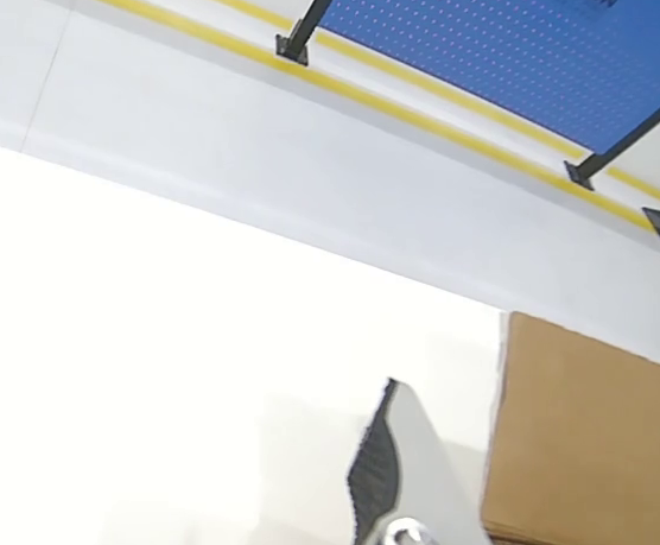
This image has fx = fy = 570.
whats closer to the camera the spot at pixel (361,30) or the spot at pixel (353,235)
Return JSON. Answer: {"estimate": "spot at pixel (353,235)"}
What is the distance between the spot at pixel (264,524) and the spot at pixel (361,30), measured point to point (m)? A rough figure will do. Return JSON. Answer: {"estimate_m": 2.4}
how far is it the spot at pixel (451,95) to the spot at pixel (153,448)
Measure in m. A rough figure will do. Return JSON. Answer: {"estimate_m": 2.6}
